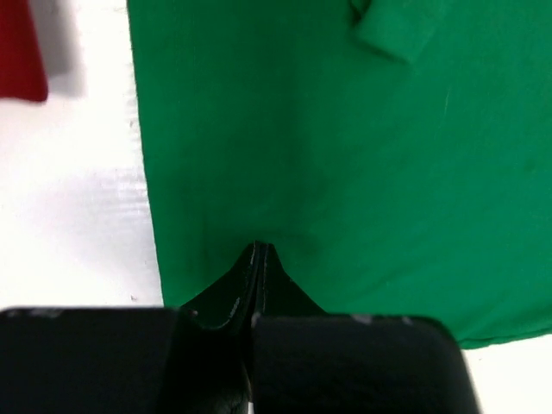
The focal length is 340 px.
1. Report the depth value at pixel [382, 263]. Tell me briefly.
Roughly 0.164 m from the viewpoint.
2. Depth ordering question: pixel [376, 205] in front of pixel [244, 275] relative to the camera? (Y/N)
N
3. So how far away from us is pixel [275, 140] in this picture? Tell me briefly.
0.129 m, roughly.
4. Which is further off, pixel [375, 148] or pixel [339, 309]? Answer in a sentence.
It would be pixel [339, 309].
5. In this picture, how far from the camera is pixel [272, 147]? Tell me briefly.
Close to 0.130 m.
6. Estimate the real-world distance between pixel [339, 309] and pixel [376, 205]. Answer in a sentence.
It's about 0.060 m.
